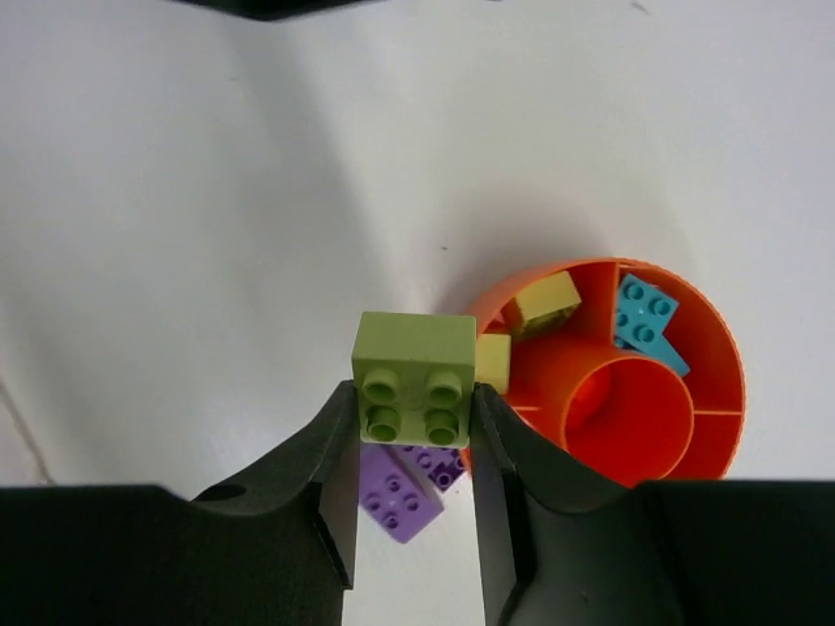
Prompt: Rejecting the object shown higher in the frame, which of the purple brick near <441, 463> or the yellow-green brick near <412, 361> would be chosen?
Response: the purple brick

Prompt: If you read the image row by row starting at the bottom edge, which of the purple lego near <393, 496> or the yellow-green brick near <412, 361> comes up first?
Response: the purple lego

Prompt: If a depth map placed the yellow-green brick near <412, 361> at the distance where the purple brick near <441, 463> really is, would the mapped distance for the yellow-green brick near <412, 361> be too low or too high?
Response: too high

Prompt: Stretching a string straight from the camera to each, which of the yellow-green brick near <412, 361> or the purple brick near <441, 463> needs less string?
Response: the yellow-green brick

